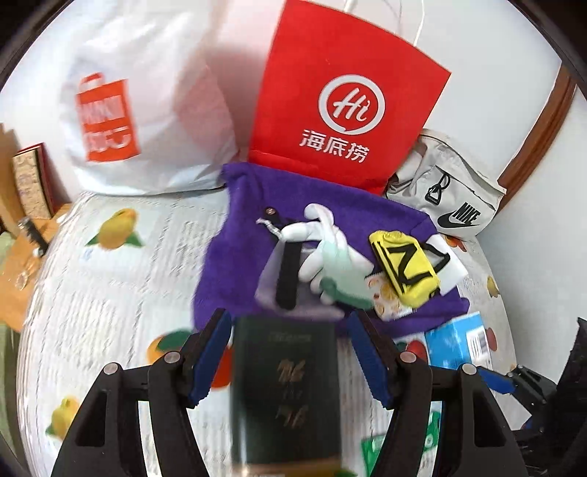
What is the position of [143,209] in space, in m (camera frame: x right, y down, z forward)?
(-0.188, -0.058, 0.243)

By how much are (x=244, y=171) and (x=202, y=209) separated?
0.073 m

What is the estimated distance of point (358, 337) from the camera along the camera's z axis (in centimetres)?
9.8

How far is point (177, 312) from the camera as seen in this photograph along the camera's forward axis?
0.638ft

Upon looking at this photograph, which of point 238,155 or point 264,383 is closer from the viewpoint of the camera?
point 264,383

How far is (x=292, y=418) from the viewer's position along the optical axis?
119mm

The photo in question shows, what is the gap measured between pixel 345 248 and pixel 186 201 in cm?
21.2

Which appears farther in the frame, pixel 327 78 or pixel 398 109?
pixel 398 109

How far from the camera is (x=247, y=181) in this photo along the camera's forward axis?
10.64 inches

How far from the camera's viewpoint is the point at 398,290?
0.238 meters

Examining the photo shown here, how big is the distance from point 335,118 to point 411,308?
0.836 feet

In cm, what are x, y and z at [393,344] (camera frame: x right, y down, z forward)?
(4.3, 3.7, 8.1)

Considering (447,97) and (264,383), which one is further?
(447,97)

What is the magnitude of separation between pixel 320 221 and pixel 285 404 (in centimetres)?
19.7

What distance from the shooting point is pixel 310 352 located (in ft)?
0.490

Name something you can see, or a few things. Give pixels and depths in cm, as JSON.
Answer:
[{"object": "dark green box", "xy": [286, 389], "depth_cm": 13.0}]

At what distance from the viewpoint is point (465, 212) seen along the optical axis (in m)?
0.348

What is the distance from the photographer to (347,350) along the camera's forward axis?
0.220 m
